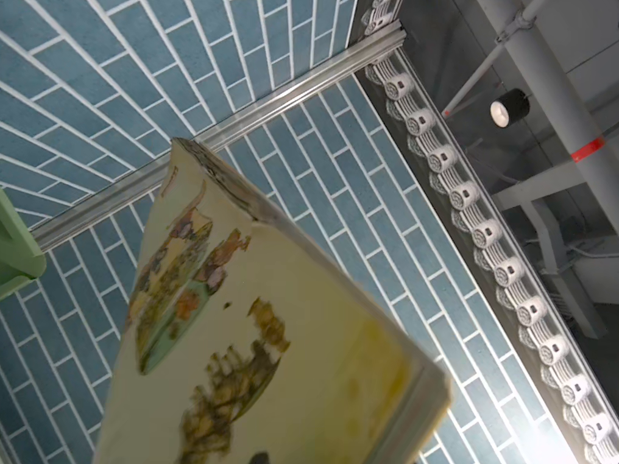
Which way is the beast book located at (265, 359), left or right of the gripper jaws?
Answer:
left
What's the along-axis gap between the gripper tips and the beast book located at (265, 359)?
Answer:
1.6 cm
